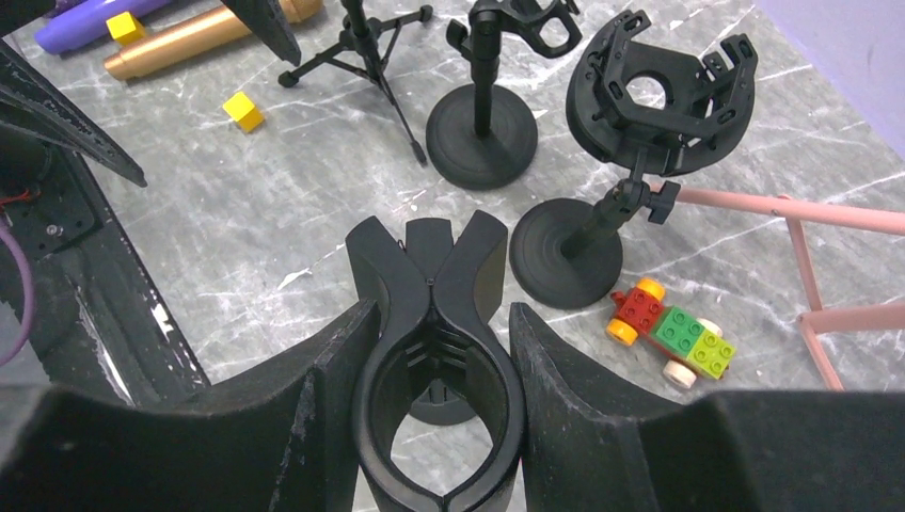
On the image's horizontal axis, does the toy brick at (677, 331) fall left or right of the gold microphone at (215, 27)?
right

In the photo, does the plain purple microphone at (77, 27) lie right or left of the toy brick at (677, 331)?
left

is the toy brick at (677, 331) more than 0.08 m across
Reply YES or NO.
NO

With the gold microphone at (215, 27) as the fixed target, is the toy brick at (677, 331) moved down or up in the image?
up

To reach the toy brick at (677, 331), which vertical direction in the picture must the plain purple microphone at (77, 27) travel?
down

